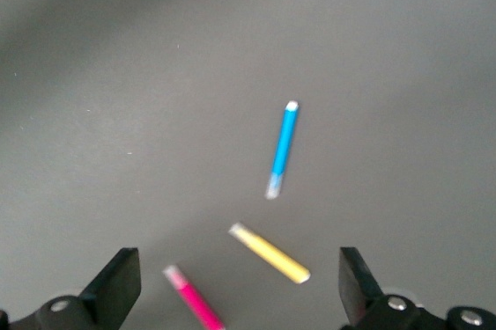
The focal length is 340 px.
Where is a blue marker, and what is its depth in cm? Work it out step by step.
Position in the image: (283, 147)
Edge pixels: (271, 199), (293, 100)
Size in the image = sqrt((293 - 271)**2 + (199 - 100)**2) = 101 px
True size ~ 14.1 cm
Distance = focal length * true size / size in the image = 340 * 14.1 / 101 = 47.5 cm
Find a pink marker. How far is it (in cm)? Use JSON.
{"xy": [187, 291], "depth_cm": 51.5}
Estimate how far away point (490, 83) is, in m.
0.430
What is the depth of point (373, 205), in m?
0.473
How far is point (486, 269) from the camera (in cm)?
48.1
